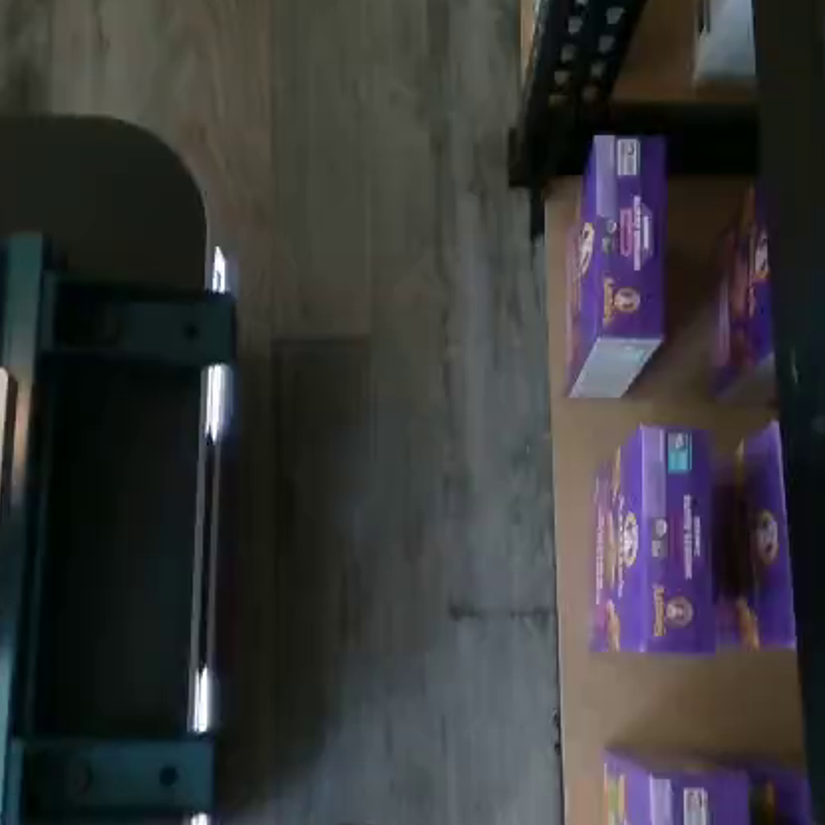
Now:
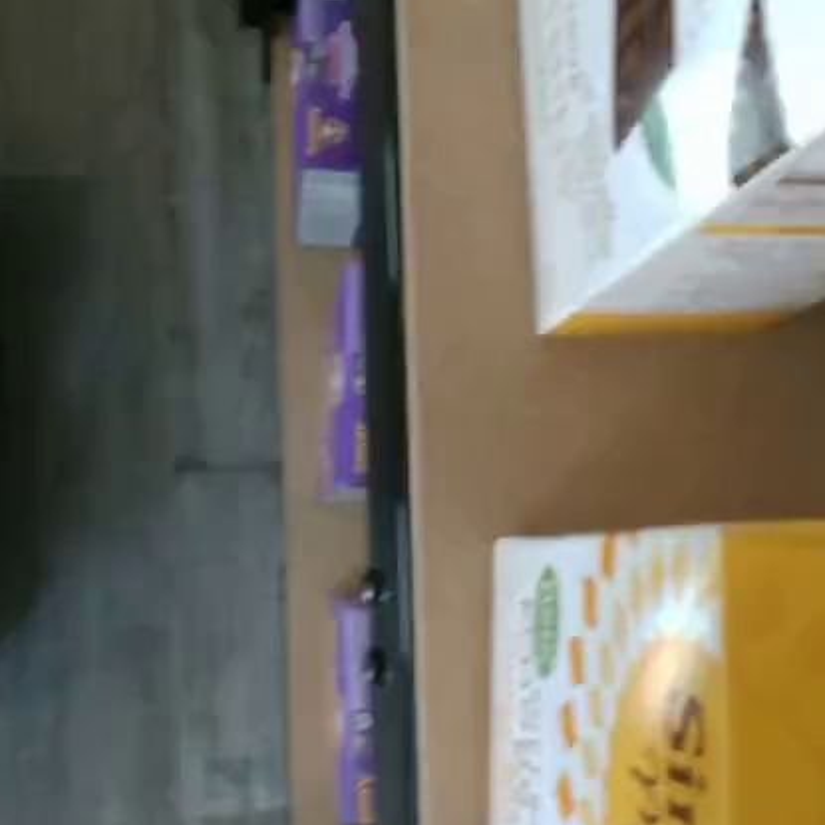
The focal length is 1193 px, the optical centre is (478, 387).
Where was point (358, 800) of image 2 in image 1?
out of view
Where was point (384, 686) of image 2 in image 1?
out of view
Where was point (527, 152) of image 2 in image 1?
out of view
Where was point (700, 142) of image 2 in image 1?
out of view
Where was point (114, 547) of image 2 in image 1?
[393, 691]
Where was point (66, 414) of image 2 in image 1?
[350, 559]
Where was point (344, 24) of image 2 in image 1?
[637, 203]
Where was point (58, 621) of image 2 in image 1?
[342, 762]
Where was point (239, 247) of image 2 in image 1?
[508, 398]
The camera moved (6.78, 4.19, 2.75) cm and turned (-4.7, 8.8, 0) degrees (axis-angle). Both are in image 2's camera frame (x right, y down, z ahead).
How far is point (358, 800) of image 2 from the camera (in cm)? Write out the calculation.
Same point in image 1: out of view, so can't triangulate
Estimated depth ≈ 69.2 cm
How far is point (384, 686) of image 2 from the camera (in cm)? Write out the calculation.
Same point in image 1: out of view, so can't triangulate
Estimated depth ≈ 30.4 cm
